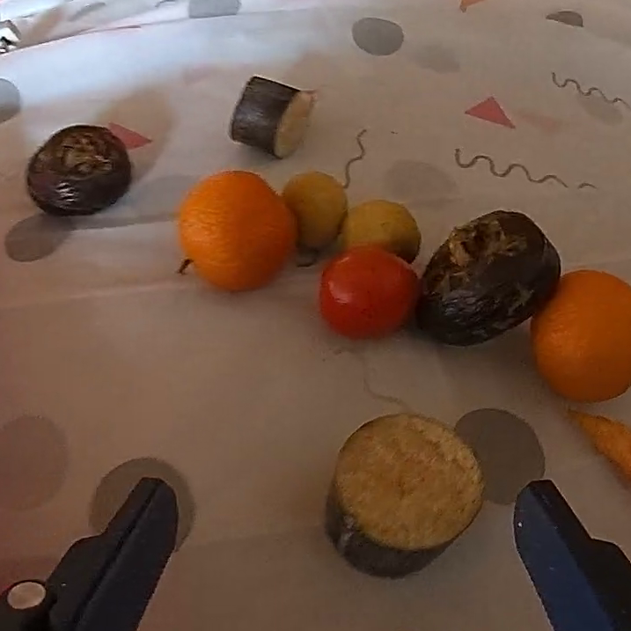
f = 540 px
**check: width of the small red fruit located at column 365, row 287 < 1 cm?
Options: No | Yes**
No

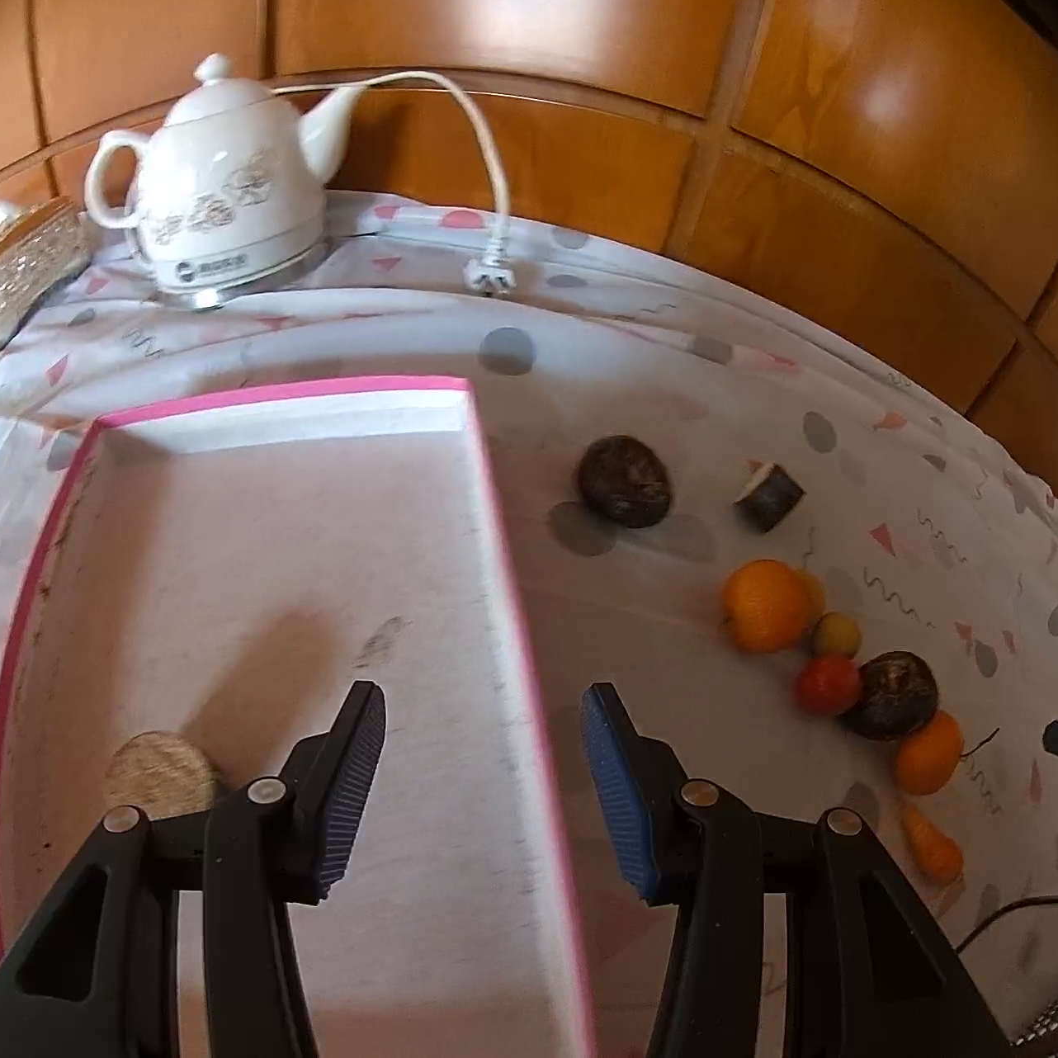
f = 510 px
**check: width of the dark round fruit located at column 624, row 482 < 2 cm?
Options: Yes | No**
No

